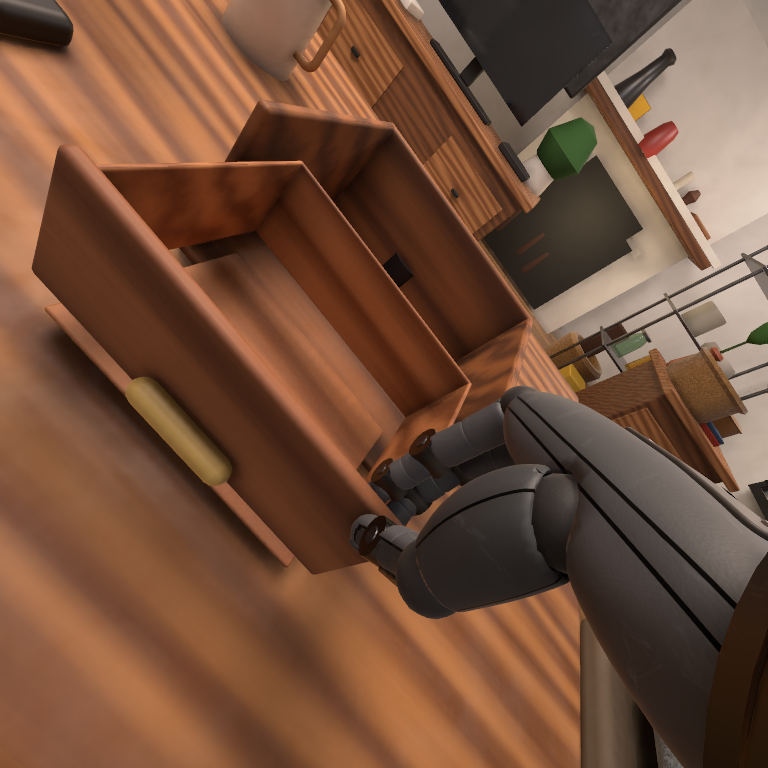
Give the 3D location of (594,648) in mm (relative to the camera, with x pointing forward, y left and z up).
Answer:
(1682, -916, -1151)

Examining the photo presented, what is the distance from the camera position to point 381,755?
21.1 cm

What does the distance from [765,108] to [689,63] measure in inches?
23.92

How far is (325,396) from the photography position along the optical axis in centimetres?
28.1

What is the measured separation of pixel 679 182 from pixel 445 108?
6.765 ft

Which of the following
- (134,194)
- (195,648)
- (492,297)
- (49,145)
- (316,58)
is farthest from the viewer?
(316,58)

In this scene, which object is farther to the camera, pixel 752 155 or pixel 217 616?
pixel 752 155

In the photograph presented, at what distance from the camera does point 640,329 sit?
2613 millimetres

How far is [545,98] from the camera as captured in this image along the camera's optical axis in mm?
2083

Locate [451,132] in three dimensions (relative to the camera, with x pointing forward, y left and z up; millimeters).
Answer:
(2189, -382, 1425)

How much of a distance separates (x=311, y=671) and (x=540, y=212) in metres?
3.933

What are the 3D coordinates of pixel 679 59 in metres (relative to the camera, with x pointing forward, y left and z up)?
(2.745, -2.098, 2.304)

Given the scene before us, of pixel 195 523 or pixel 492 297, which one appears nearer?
pixel 195 523

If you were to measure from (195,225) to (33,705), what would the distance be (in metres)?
0.211

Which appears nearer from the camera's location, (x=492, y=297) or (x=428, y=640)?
(x=428, y=640)

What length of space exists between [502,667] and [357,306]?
30.0 cm

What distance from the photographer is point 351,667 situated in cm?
22.1

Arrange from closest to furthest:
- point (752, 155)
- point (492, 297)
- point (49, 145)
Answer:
point (49, 145) < point (492, 297) < point (752, 155)

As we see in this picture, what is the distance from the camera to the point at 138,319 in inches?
5.68

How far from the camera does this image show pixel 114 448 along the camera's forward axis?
0.188 meters

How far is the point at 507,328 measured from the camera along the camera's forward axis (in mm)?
375

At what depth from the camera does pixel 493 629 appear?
316 mm

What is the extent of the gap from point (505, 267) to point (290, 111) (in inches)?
154.11
